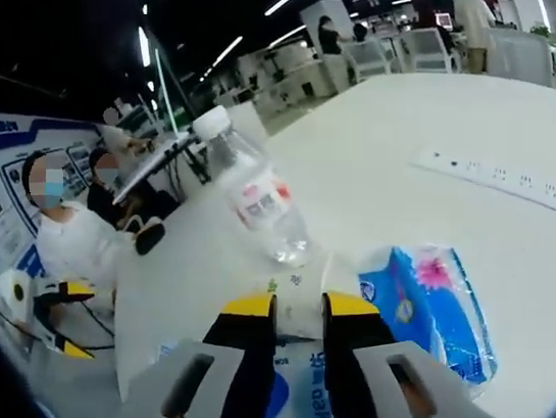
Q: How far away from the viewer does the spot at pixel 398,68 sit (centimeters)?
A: 210.2 centimeters
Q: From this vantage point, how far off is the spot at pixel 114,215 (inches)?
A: 49.8 inches
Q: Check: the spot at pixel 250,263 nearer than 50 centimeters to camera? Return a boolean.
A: true
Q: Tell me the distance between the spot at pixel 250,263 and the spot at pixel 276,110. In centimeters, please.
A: 461.0 centimeters
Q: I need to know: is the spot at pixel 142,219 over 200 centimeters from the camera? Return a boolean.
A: false
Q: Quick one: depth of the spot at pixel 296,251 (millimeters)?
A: 238 millimeters
